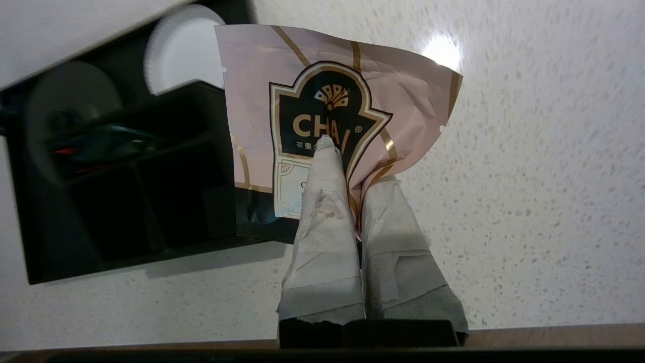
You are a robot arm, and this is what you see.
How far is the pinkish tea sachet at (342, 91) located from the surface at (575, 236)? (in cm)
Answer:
21.1 cm
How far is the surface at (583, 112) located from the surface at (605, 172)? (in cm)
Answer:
4.3 cm
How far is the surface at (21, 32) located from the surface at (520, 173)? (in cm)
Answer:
53.3 cm
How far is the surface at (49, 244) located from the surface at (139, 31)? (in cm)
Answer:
26.4 cm
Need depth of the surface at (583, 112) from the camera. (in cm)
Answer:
21.7 cm
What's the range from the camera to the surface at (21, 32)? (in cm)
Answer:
37.4 cm
